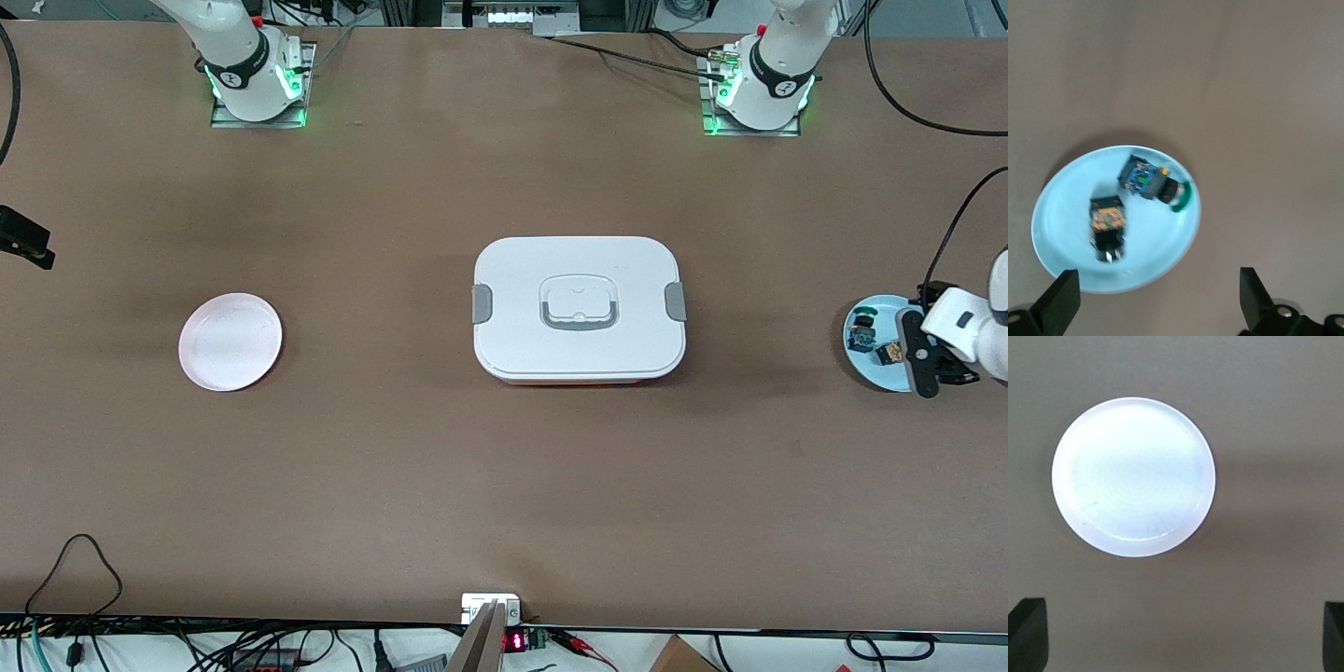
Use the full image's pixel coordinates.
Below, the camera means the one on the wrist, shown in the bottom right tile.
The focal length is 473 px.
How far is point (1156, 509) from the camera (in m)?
0.55
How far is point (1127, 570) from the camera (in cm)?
56.4
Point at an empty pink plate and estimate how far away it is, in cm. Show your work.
Pixel: (1134, 477)
Opposite edges: (1052, 477), (1215, 477)
Size in the image = 1215 - 1052 = 163 px
Physical size ~ 18.6 cm
Depth = focal length * physical size / size in the image = 473 * 18.6 / 163 = 54.0 cm
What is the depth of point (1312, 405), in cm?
55.1
